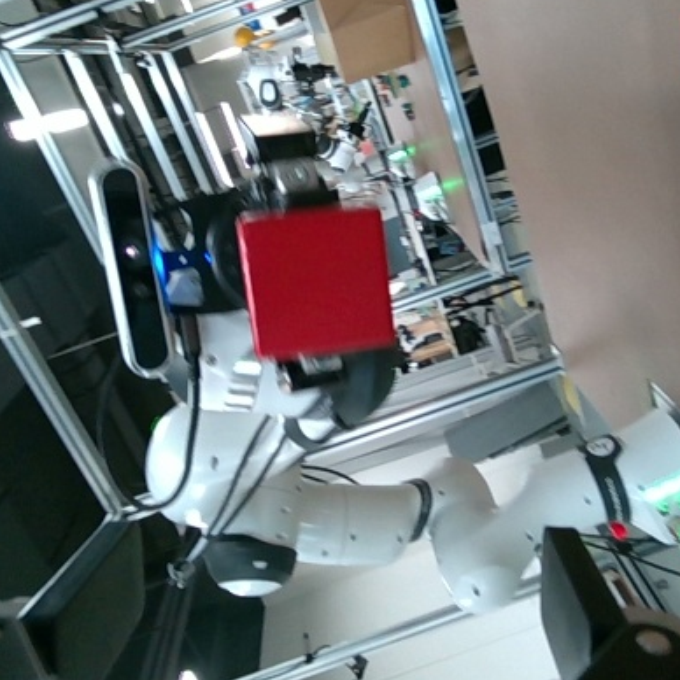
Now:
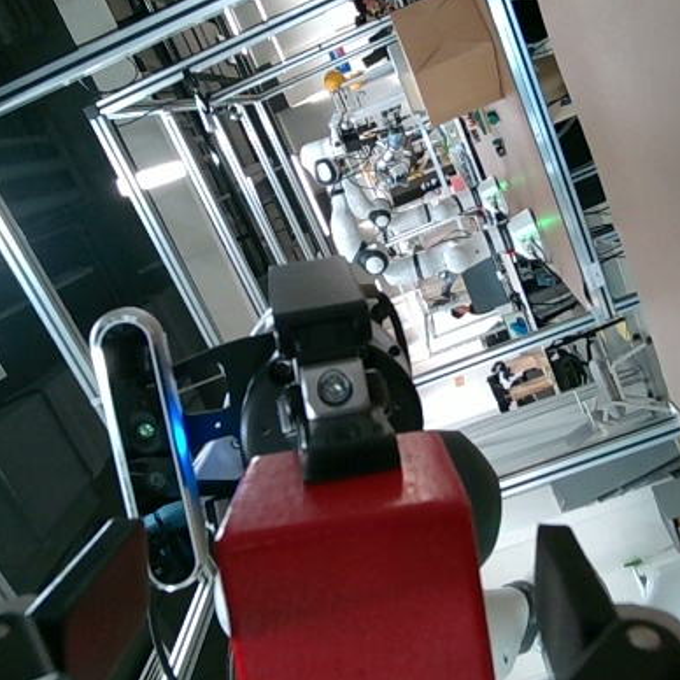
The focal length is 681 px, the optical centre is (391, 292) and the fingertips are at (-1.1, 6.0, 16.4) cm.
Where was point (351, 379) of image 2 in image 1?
[307, 169]
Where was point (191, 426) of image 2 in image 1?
[165, 258]
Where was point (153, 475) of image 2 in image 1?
[139, 287]
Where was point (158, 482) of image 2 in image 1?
[143, 293]
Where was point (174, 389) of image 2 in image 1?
[154, 225]
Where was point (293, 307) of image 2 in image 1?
[264, 132]
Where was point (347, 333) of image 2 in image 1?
[302, 148]
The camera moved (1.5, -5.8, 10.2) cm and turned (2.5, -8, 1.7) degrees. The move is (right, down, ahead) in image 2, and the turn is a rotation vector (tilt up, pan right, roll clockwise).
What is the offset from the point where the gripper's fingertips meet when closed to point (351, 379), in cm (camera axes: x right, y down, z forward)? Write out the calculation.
In image 1: (307, 169)
Lens distortion: small
Without the rotation = (307, 169) rotated by (-2.5, 8, -1.7) degrees = (400, 201)
Disparity in y = 201 - 379 = -178 px
Pixels from centre = 201 - 292 = -91 px
Depth = (focal length * move down - pixels from centre * move ahead) / disparity = (681 * (-5.8) - (-91) * 10.2) / (-178) = (-3949.8 - (-928.2)) / (-178) = -3021.6 / (-178) = 17.0 cm
Right of the camera = (x - centre x) * depth / focal length = (351 - 391) * 17.0 / 681 = -1.0 cm
Down from the camera = (y - centre y) * depth / focal length = (379 - 292) * 17.0 / 681 = 2.2 cm
Offset = (right, down, depth) - fingertips = (-1.0, 2.2, 17.0) - (-1.1, 6.0, 16.4) = (0.1, -3.8, 0.6) cm
Between the fingers? no
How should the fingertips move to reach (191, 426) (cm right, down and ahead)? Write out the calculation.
In image 1: (165, 258)
Lens distortion: small
Without the rotation = (165, 258) rotated by (-2.5, 8, -1.7) degrees = (266, 294)
Disparity in y = 294 - 426 = -132 px
Pixels from centre = 294 - 292 = 2 px
Depth = (focal length * move down - pixels from centre * move ahead) / disparity = (681 * (-5.8) - 2 * 10.2) / (-132) = (-3949.8 - 20.4) / (-132) = -3970.2 / (-132) = 30.1 cm
Right of the camera = (x - centre x) * depth / focal length = (191 - 391) * 30.1 / 681 = -8.8 cm
Down from the camera = (y - centre y) * depth / focal length = (426 - 292) * 30.1 / 681 = 5.9 cm
Offset = (right, down, depth) - fingertips = (-8.8, 5.9, 30.1) - (-1.1, 6.0, 16.4) = (-7.7, -0.1, 13.7) cm
Between the fingers? no
